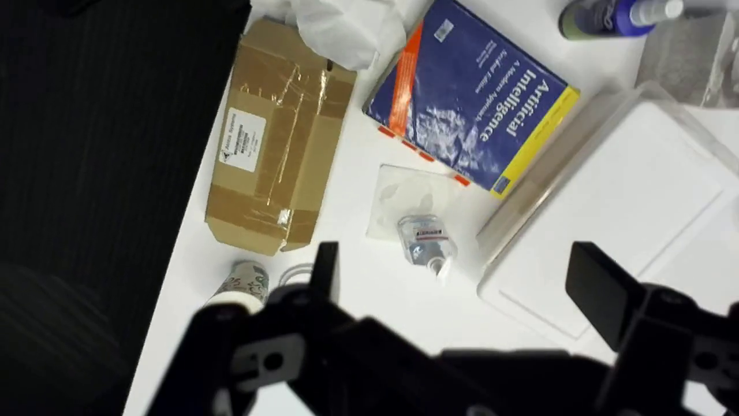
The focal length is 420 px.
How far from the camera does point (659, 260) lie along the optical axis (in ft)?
1.892

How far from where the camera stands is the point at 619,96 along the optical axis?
57.4 cm

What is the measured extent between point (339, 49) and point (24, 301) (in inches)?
66.06

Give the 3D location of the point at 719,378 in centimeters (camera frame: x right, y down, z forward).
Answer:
(9.3, 4.5, 11.4)

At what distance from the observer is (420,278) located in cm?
70.8

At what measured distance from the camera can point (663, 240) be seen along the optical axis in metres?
0.568

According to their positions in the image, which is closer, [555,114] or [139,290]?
[555,114]

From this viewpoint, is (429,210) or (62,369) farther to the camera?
(62,369)

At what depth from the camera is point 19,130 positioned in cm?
133.7

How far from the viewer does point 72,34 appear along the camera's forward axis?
4.093ft

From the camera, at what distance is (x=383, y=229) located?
2.209ft

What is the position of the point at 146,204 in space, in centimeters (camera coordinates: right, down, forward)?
(-77.2, -1.6, 144.5)

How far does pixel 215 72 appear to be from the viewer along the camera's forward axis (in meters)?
1.302

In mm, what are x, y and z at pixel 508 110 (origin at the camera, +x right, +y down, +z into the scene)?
(188, -138, 591)

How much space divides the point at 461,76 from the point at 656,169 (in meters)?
0.274

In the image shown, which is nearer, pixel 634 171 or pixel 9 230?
pixel 634 171

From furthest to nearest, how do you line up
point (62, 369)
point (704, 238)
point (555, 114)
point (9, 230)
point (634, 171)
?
point (62, 369)
point (9, 230)
point (704, 238)
point (555, 114)
point (634, 171)

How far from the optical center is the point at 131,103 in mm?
1322

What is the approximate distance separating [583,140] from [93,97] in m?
1.387

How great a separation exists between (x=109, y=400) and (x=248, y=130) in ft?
5.718

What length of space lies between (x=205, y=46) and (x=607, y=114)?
3.748 ft

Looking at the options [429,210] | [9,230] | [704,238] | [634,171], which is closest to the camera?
[634,171]

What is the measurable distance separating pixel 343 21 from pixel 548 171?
1.140 feet
